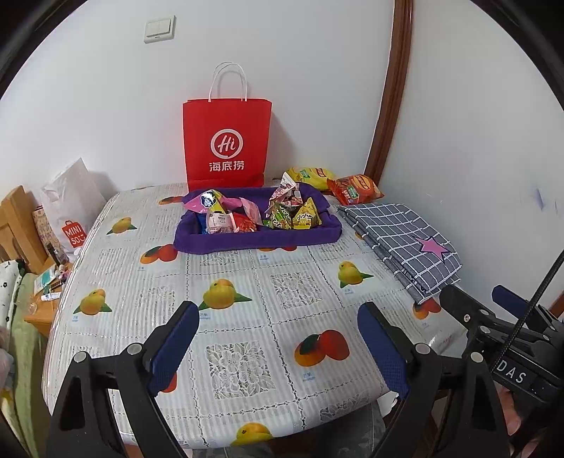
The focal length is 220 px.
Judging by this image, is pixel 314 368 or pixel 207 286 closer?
pixel 314 368

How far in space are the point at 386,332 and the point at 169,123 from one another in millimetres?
694

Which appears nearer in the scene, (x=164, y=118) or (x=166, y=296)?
(x=166, y=296)

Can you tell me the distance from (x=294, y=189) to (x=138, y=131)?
0.506 m

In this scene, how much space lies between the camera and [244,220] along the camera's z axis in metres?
0.460

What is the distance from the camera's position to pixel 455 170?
46.3 cm

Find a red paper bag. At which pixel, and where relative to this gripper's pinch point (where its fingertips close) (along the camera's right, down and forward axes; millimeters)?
(225, 141), offset (-137, -301, 374)

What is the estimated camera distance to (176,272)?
0.359 metres

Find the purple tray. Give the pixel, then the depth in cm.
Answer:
[257, 240], 42.3 cm

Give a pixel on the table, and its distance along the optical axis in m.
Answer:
(246, 303), 0.332 m

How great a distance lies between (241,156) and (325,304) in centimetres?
43.2

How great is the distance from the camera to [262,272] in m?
0.390

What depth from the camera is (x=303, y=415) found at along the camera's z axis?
20.3 cm

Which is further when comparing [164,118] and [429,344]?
[164,118]

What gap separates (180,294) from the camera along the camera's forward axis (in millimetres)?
324

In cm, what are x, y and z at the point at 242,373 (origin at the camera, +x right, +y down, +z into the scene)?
(-4.7, 16.5, 24.0)

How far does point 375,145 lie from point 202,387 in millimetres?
921

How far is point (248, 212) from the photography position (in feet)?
1.530

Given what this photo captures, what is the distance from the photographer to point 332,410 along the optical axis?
211mm

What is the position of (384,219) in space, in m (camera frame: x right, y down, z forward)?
(0.293, -0.070, 0.553)
